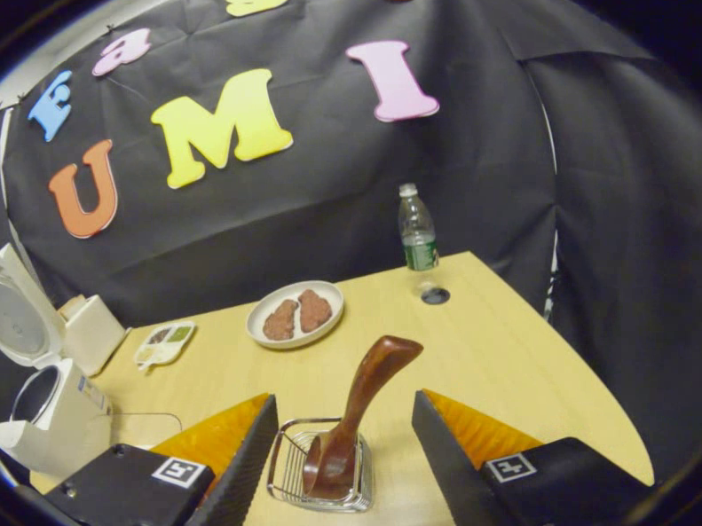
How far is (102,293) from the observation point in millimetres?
668

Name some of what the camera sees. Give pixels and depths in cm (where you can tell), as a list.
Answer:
- white plate [295, 315]: 55.4 cm
- wooden spoon [359, 405]: 18.0 cm
- chopstick holder [364, 490]: 16.5 cm
- clear bottle [417, 228]

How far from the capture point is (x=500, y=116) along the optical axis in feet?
2.083

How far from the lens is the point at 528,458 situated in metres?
0.058

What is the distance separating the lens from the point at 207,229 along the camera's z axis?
2.259ft

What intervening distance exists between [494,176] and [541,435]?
2.338 ft

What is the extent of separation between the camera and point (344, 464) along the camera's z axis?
6.43 inches

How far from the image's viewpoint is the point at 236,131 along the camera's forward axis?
633 mm

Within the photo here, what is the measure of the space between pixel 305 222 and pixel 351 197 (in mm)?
131

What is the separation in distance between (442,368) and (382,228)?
0.463 m

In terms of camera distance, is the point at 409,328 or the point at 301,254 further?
the point at 301,254

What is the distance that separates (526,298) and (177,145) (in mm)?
1194

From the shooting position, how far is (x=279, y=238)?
0.711 meters

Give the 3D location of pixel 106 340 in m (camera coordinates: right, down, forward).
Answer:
(-0.676, 0.224, 0.550)

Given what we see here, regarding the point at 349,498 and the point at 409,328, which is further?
the point at 409,328

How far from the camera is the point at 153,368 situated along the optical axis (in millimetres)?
478

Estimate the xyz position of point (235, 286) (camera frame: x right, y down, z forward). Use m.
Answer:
(-0.313, 0.068, 0.739)

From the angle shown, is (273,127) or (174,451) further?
(273,127)
